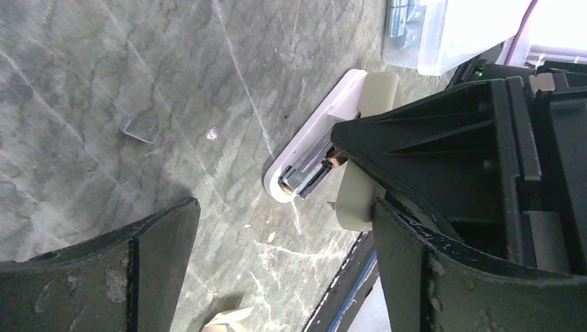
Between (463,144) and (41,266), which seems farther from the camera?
(463,144)

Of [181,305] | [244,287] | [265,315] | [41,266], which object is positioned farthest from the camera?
[265,315]

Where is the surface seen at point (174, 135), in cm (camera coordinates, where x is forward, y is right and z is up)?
(13.4, -5.3, 1.4)

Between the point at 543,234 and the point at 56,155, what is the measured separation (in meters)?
0.163

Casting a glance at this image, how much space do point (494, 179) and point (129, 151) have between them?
0.141m

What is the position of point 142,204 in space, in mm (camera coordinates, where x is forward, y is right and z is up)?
(135, -68, -17)

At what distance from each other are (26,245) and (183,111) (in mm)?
77

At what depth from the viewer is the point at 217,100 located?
0.143 metres

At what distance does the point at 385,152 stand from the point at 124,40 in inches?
4.63

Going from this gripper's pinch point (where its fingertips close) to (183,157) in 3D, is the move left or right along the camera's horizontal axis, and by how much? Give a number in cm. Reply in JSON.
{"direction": "left", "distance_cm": 4.6}

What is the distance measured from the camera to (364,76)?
0.664 feet

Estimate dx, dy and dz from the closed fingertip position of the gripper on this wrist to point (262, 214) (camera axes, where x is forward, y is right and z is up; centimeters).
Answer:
(4.8, -1.4, -1.3)

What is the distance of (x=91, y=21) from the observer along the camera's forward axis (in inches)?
3.90

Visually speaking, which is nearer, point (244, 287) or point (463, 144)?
point (463, 144)

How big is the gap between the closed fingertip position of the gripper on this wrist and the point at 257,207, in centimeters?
4.6

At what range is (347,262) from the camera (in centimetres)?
32.3

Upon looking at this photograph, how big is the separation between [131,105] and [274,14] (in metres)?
0.082

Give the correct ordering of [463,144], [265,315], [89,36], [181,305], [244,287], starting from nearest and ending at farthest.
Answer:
[89,36], [463,144], [181,305], [244,287], [265,315]

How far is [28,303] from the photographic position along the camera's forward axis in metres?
0.055

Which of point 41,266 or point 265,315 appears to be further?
point 265,315

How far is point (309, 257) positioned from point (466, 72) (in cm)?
29.1

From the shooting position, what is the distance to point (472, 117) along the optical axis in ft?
0.430

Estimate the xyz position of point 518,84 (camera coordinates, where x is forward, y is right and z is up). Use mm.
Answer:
(116, 88, 33)

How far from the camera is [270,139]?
0.582ft

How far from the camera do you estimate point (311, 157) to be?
19.1cm

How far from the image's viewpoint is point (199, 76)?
132mm

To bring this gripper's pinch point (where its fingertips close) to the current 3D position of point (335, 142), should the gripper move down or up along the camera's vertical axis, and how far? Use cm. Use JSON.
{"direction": "up", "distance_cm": 3.2}
